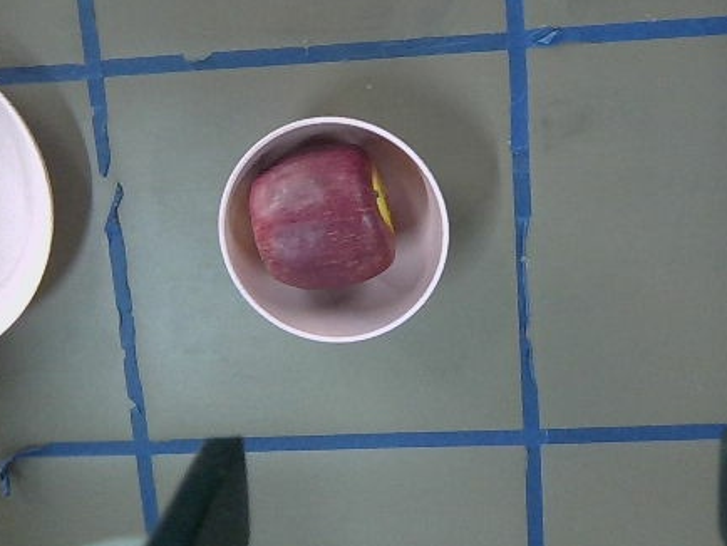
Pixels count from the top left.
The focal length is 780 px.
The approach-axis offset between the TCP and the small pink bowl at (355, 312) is 265 mm.
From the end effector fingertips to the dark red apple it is 238 mm.
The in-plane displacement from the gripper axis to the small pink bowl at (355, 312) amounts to 50 mm to the left and 48 mm down.
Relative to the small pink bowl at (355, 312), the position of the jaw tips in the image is lower.
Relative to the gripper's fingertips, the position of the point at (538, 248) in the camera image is higher.
